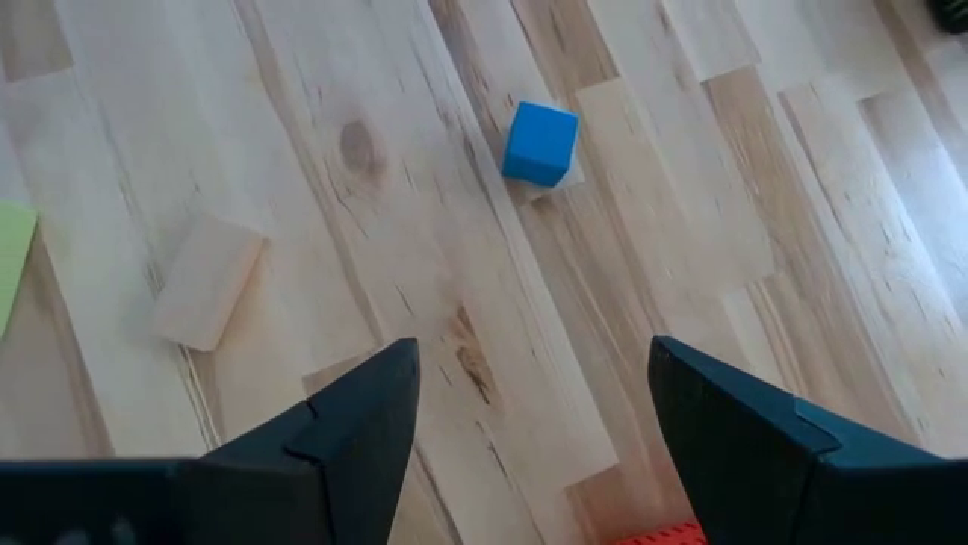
Sideways, where's the tan block compared to the fingertips (m)?
Left 0.147 m

distance from fingertips to the blue cube (m)?
0.155 m

What's the distance to the tan block from the camera position (m)?
0.230 m

